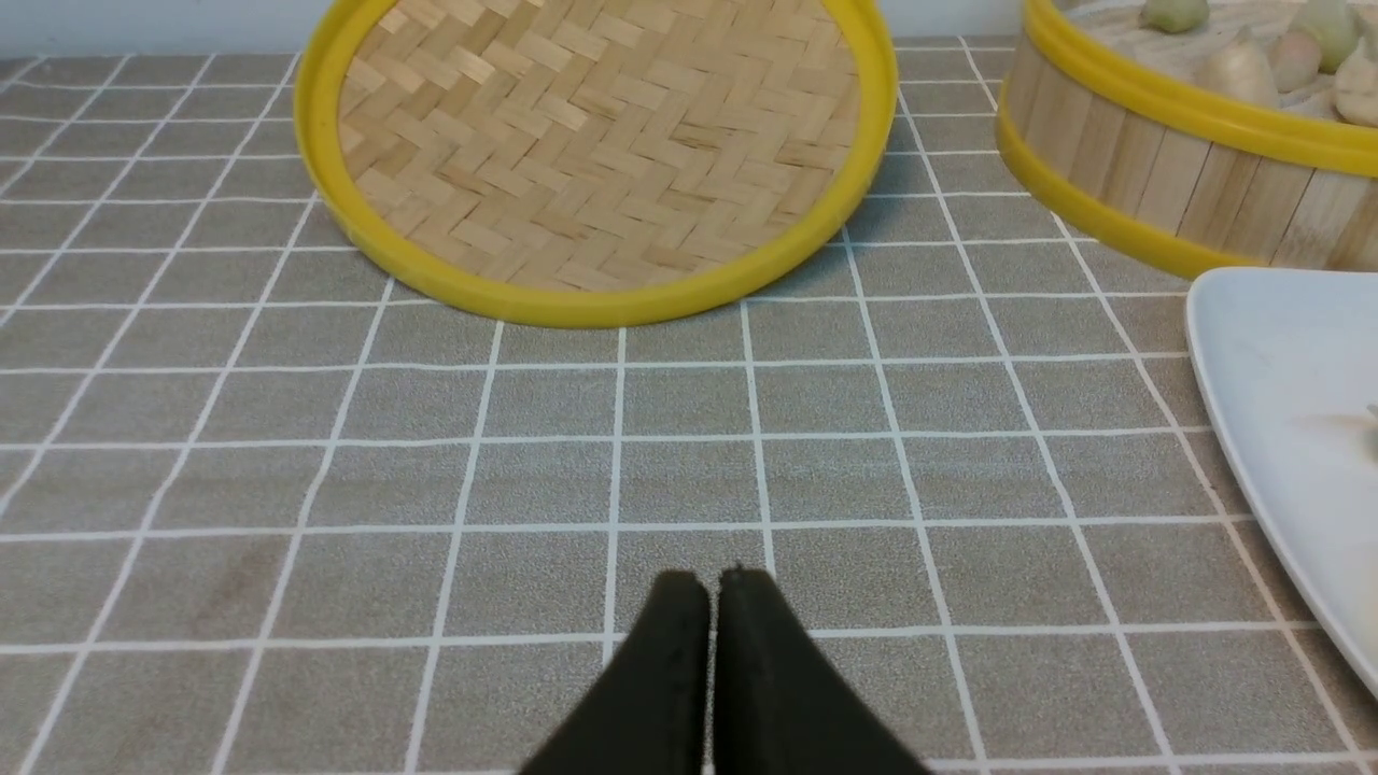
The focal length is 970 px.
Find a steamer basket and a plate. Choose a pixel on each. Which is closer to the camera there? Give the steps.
Steamer basket: at (590, 159), depth: about 42.7 cm
Plate: at (1279, 321), depth: about 35.2 cm
Comparison: 35.2 < 42.7
Closer to the camera: plate
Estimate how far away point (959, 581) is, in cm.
28.2
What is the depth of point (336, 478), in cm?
31.1
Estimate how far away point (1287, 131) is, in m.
0.348
